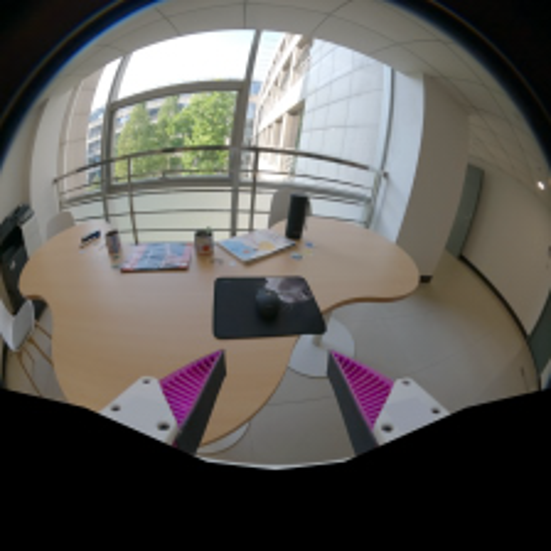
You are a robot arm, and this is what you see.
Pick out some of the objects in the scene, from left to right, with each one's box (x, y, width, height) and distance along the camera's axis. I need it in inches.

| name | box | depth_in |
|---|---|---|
| metal can | [106, 229, 15, 27] | 27.5 |
| colorful magazine | [121, 241, 71, 32] | 28.8 |
| metal can | [194, 229, 20, 27] | 29.2 |
| black mouse pad | [214, 276, 113, 63] | 21.6 |
| colorful magazine | [219, 229, 76, 34] | 35.0 |
| black computer mouse | [256, 288, 24, 32] | 21.7 |
| white chair | [268, 187, 86, 189] | 51.2 |
| black cylindrical speaker | [285, 194, 22, 45] | 35.7 |

